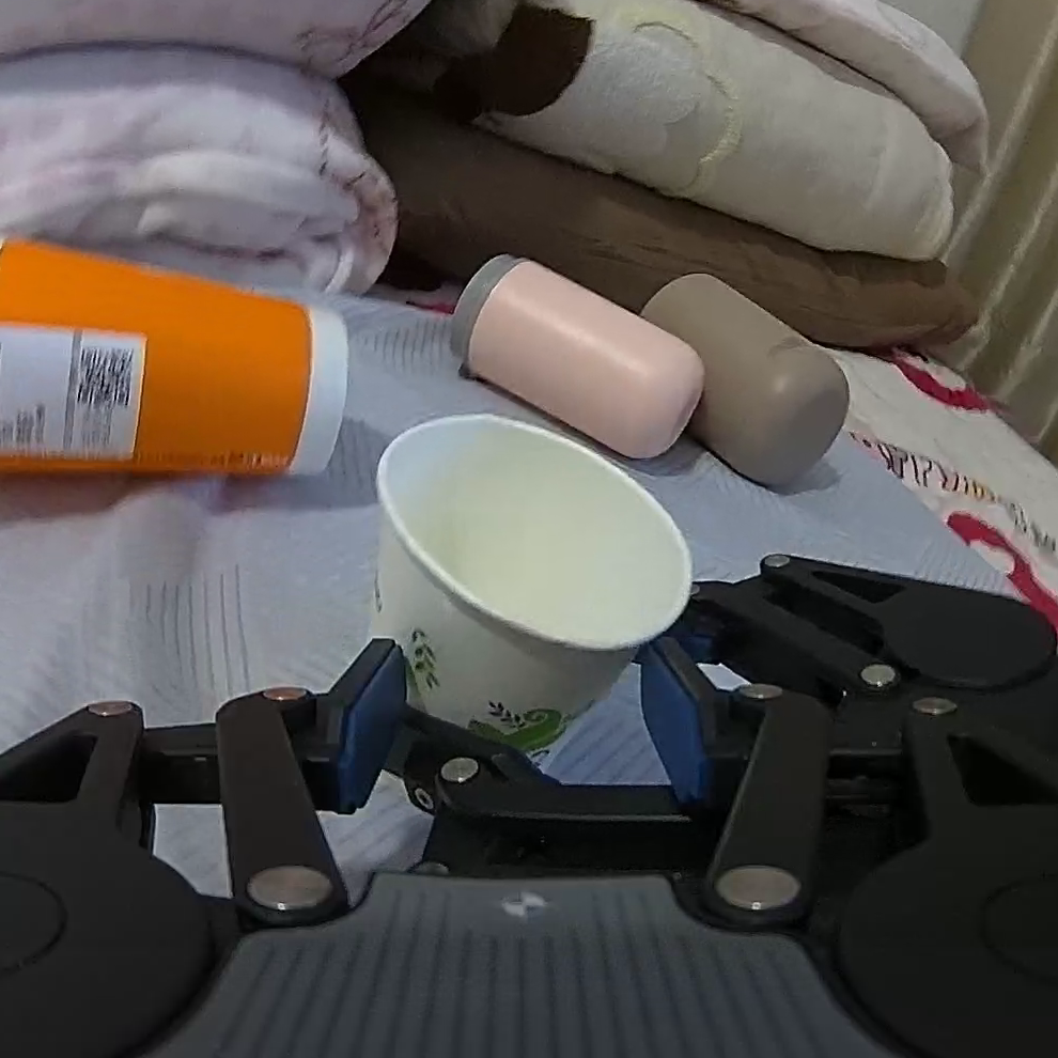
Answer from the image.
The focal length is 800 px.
Q1. How wide is the pink bottle near <571, 353> where the fingers would close on it? Use a full sentence.
A1. A gripper closing on the pink bottle near <571, 353> needs an opening of about 0.057 meters.

Q2. The pink bottle near <571, 353> — how long is it? Use a full sentence.
A2. Based on the photo, the length of the pink bottle near <571, 353> is estimated at 0.117 meters.

Q3. Which sits further from the lens, the pink bottle near <571, 353> or the orange cup near <55, 358>? Use a full sentence.
A3. Seen from the camera, of the orange cup near <55, 358> and the pink bottle near <571, 353> the further one is the pink bottle.

Q4. From the camera's point of view, which is nearer: the tan bottle near <773, 406> or the white paper cup near <529, 565>? Use a full sentence.
A4. Of the tan bottle near <773, 406> and the white paper cup near <529, 565>, the lower depth value goes to the white paper cup.

